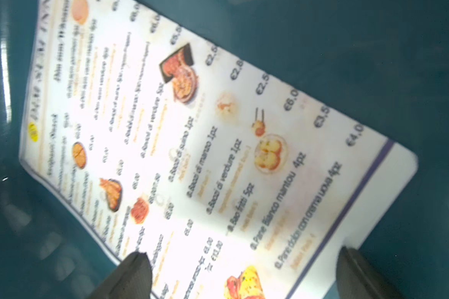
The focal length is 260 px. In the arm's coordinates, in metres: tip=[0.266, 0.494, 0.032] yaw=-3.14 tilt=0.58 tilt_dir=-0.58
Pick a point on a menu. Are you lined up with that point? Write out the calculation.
Menu: pixel (206, 169)
Going straight down, the gripper lands at: (261, 240)
Offset right in the picture ≈ -0.026 m
Offset up in the picture ≈ 0.025 m
Picture right, in the arm's axes = (cos(yaw), sin(yaw)) = (cos(-3.14), sin(-3.14)) = (-1.000, -0.002)
Picture up, in the arm's axes = (-sin(yaw), cos(yaw)) = (0.002, -1.000)
Move = offset right · picture right + offset up · picture up = -0.026 · (-1.000, -0.002) + 0.025 · (0.002, -1.000) = (0.026, -0.025) m
New position = tip + move = (0.266, 0.494) + (0.026, -0.025) = (0.292, 0.469) m
Distance to move = √(0.026² + (-0.025)²) = 0.036 m
Lined up (within 0.02 m)? 0.036 ≥ 0.02, so no
